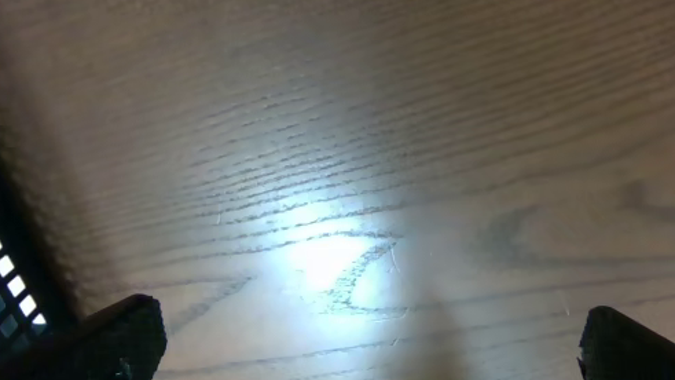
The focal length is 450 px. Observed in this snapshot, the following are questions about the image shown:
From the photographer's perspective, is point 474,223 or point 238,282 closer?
point 474,223

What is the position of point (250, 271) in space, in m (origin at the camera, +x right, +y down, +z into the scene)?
(-0.048, 0.046, 0.258)

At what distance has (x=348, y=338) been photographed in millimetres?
274

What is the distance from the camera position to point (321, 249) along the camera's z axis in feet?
0.823

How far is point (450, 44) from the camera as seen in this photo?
20.2cm

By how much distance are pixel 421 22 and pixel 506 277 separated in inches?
5.88

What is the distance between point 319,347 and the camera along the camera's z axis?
278 mm

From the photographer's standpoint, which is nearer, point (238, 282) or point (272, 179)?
point (272, 179)

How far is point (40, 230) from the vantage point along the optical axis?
25.3 centimetres

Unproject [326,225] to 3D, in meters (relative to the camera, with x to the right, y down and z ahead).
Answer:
(-0.005, 0.019, 0.244)

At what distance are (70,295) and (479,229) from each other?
0.775 ft

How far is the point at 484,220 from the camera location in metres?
0.239

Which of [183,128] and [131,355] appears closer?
[131,355]

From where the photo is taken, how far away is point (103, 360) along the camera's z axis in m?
0.081

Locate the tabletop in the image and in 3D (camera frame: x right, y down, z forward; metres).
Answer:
(413, 134), at (0.038, -0.028, 0.221)

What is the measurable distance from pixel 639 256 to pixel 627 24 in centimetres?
13.0

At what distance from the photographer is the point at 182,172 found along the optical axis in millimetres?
236

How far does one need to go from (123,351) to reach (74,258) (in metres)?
0.202
